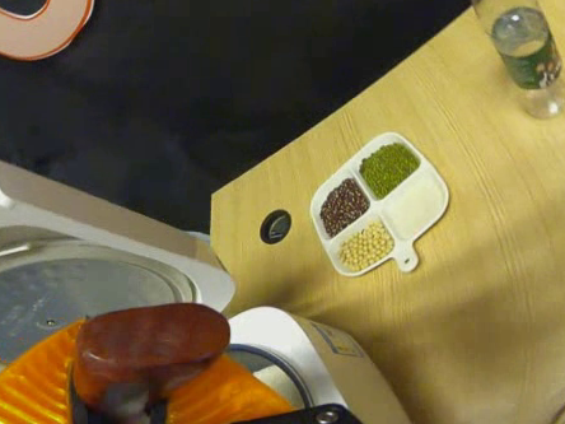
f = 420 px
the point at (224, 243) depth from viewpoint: 72.3 centimetres
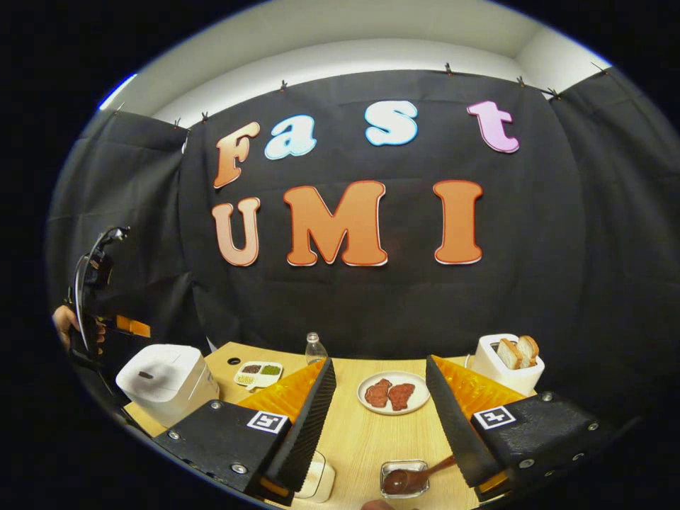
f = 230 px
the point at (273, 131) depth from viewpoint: 79.8 centimetres
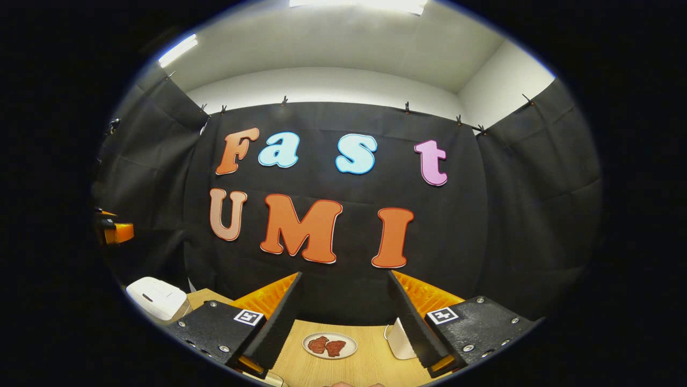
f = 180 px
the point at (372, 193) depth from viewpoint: 75.4 centimetres
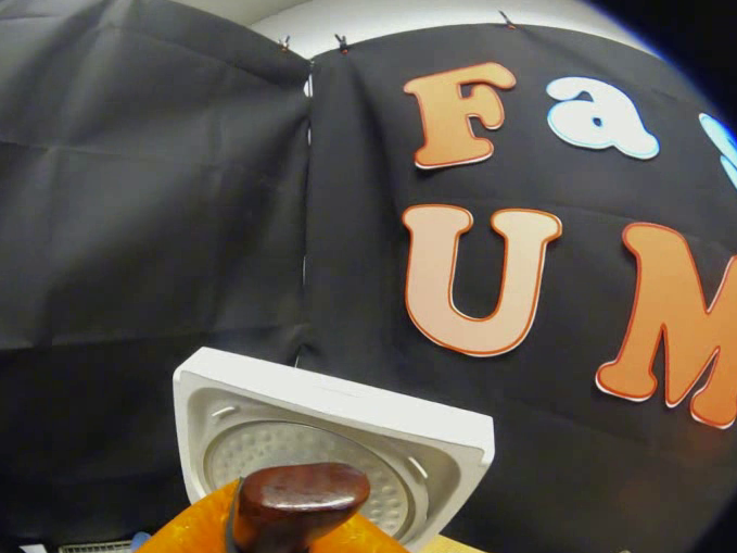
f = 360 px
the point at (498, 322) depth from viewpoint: 62.3 centimetres
